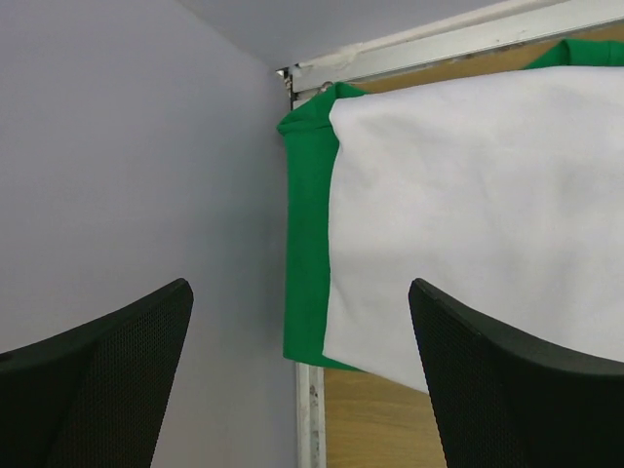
Lining my fingers up with the white shirt seen at [468, 214] takes a sideways move of 9.9 centimetres right.
The depth of the white shirt seen at [468, 214] is 22.8 centimetres.
Along the gripper's pointing direction, the metal rail seen at [310, 419] lies ahead of the fingertips by 1.0 centimetres.
Measured sideways from the fingers, the position of the metal rail seen at [310, 419] is 0.3 centimetres right.
